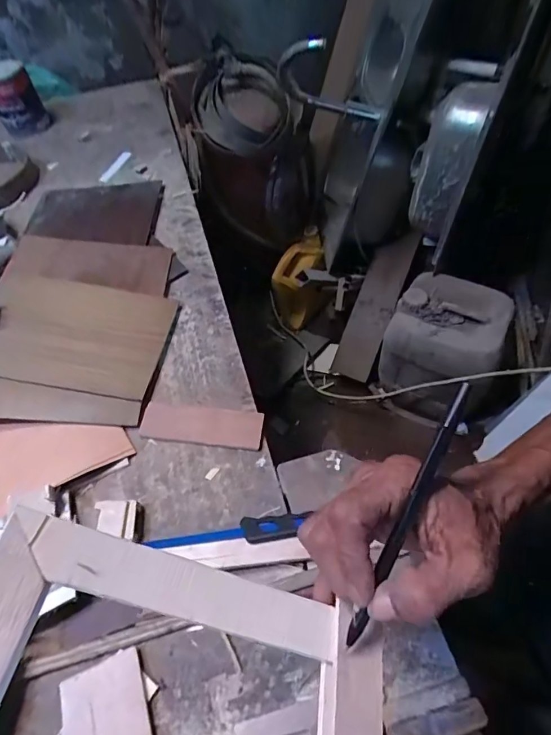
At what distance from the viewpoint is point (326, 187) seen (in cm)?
140.6

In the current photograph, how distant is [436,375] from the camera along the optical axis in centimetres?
116.7

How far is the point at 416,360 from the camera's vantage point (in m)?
1.150

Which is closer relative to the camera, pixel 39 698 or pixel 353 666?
pixel 353 666

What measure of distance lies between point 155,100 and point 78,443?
90.2cm

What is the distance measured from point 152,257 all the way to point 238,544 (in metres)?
0.512

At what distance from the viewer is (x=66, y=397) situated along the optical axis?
59.3 cm

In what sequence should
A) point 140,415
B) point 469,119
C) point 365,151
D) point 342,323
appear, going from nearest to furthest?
point 140,415, point 469,119, point 365,151, point 342,323

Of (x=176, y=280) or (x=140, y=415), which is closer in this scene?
(x=140, y=415)

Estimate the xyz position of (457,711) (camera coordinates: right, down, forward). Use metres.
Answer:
(0.159, 0.299, 0.377)

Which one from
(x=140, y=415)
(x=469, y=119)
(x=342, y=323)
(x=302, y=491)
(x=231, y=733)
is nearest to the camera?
(x=231, y=733)

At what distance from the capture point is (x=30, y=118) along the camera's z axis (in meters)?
1.011

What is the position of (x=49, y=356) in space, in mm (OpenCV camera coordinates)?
(-323, -16, 619)

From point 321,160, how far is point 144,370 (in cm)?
96.8

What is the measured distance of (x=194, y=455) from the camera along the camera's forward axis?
56.1cm

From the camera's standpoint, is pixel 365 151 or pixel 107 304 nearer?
pixel 107 304

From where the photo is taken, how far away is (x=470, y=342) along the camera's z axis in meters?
1.071

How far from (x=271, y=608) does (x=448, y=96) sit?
1.156 metres

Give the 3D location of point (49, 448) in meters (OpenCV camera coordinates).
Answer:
(-0.289, 0.103, 0.554)

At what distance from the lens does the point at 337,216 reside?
1508 millimetres

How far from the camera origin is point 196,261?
0.753m

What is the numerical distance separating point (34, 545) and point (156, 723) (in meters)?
0.315

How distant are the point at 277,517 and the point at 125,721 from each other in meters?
0.232
